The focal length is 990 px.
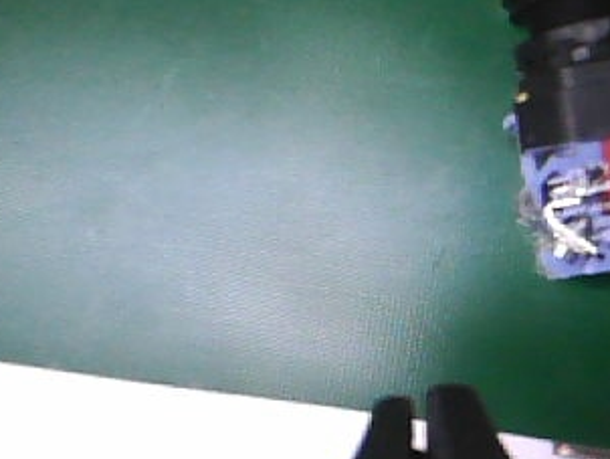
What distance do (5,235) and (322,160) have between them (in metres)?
0.069

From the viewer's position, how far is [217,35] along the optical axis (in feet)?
0.705

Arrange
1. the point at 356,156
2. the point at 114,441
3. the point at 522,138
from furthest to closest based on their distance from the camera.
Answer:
the point at 114,441 > the point at 356,156 > the point at 522,138

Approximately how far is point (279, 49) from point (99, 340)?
72 millimetres

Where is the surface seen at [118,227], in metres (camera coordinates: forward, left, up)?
(0.216, 0.039, 0.001)

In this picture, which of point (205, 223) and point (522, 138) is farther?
point (205, 223)

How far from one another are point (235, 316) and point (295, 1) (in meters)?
0.068

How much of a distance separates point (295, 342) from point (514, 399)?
0.046 metres

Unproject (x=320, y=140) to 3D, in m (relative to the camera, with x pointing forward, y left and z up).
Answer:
(0.209, -0.003, 0.019)

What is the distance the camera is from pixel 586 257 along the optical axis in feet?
0.603

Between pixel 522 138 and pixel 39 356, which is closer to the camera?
pixel 522 138

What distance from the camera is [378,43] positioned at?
208 millimetres

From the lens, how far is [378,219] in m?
0.205

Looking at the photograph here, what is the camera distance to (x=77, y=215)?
0.218 metres

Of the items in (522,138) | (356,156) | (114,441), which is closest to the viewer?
(522,138)

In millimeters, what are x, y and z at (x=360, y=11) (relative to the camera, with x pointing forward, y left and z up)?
(209, -12, 46)

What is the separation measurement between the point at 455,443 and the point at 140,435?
0.201 m

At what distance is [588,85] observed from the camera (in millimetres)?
177

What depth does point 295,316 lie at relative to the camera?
20.7 centimetres

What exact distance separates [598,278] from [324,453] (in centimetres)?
11.0

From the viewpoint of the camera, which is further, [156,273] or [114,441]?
[114,441]

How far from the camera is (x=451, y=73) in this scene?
20.4cm

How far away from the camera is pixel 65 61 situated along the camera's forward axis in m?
0.221
